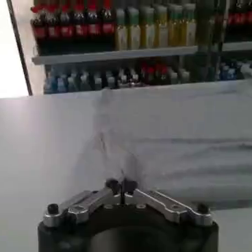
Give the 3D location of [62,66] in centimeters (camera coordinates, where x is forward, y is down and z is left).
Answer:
(143.5, -38.7, 41.6)

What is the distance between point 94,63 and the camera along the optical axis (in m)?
1.443

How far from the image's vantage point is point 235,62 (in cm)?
140.6

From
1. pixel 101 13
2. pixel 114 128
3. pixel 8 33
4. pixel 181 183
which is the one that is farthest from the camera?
pixel 8 33

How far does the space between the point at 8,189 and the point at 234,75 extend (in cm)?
138.9

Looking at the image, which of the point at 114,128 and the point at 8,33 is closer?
the point at 114,128

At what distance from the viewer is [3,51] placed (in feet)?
5.649

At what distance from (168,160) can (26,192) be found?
171 millimetres

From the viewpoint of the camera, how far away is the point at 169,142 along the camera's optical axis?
12.57 inches

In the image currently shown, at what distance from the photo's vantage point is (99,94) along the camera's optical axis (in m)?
0.502

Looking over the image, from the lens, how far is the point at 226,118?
1.260 ft

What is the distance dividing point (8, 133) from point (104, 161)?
19.1 centimetres

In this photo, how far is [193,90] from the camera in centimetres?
50.8

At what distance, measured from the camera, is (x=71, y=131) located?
1.202 ft

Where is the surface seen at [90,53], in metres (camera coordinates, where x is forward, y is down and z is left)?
(1.174, -0.377, 0.187)

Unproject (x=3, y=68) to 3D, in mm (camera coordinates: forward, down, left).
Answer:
(1783, -472, 1009)

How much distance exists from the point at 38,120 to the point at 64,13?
91.9cm

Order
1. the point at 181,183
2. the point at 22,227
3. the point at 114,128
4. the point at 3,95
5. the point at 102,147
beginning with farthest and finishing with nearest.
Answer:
the point at 3,95, the point at 114,128, the point at 102,147, the point at 181,183, the point at 22,227

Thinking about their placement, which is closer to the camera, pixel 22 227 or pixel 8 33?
pixel 22 227

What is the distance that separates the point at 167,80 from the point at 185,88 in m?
0.827

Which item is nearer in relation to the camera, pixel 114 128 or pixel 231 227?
pixel 231 227

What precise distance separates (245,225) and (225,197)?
0.096 feet

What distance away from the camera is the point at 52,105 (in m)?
0.457
